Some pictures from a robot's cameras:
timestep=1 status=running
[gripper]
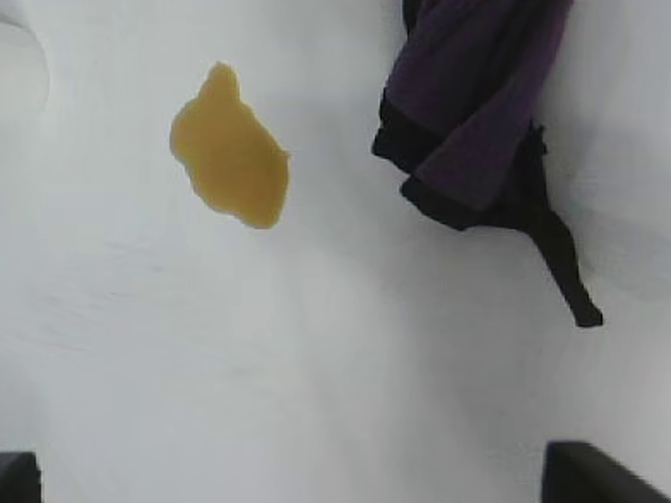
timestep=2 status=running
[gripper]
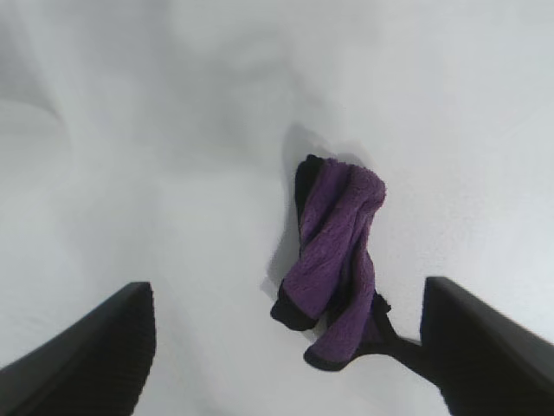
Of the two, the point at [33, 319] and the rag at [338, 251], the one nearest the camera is the rag at [338, 251].
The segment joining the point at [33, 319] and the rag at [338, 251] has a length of 0.215 m.
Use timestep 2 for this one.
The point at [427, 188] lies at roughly 0.235 m from the camera.
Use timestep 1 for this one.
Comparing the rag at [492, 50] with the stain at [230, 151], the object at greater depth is the stain.
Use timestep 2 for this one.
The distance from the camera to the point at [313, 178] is 0.226 m.
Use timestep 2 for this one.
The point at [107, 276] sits 0.282 m from the camera.
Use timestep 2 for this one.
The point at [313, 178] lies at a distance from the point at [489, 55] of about 0.105 m.
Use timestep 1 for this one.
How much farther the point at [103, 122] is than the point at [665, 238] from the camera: 0.144 m.
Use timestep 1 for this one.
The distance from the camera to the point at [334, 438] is 0.348 m.
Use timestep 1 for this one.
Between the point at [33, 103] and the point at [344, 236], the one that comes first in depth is the point at [344, 236].
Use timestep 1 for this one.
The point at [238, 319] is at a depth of 0.374 m.
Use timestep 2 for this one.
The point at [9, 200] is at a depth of 0.287 m.
